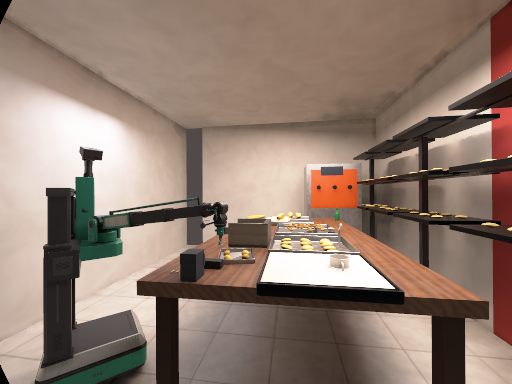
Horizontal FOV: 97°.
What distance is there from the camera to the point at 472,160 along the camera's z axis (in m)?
2.13

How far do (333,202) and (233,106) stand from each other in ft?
7.75

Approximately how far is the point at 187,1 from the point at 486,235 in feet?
8.41

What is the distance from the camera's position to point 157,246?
4042mm

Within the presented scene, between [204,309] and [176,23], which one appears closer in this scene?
[176,23]

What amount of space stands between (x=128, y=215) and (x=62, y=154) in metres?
1.64

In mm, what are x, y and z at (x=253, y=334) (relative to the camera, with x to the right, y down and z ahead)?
(-21, 1220, 1927)

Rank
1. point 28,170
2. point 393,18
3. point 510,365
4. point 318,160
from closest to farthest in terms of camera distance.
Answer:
point 510,365 → point 393,18 → point 28,170 → point 318,160

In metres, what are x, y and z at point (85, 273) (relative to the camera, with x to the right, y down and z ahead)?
(-1.985, 0.949, 2.620)

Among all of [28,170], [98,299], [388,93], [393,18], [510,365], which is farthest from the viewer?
[388,93]

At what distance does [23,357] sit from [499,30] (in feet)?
14.84

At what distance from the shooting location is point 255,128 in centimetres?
487.1

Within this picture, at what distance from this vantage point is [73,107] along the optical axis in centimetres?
248.7

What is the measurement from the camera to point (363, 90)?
10.785 ft

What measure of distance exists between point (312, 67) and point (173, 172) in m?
3.24

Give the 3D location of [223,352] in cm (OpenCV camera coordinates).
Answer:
(-24.7, 122.1, 171.2)

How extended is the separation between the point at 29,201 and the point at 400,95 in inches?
188.53

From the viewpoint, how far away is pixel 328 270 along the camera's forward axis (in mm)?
1041

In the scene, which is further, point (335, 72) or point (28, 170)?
point (335, 72)

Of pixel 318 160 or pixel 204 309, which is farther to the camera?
pixel 318 160

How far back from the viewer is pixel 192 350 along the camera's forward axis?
1735mm

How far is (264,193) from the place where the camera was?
4.84 metres

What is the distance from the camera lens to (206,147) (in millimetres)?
5037
